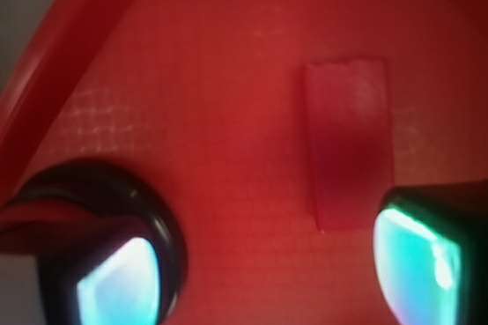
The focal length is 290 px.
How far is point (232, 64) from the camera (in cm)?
11.3
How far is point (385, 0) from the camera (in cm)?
10.5
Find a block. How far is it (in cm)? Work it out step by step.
Position in the image: (348, 141)
Edge pixels: (342, 62), (358, 228)
Span in pixels = √((358 - 342)² + (228 - 62)²) = 167 px
Actual span ≈ 6.0 cm
Depth = focal length × actual span / span in pixels = 290 × 6.0 / 167 = 10.4 cm
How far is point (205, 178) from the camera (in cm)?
12.0
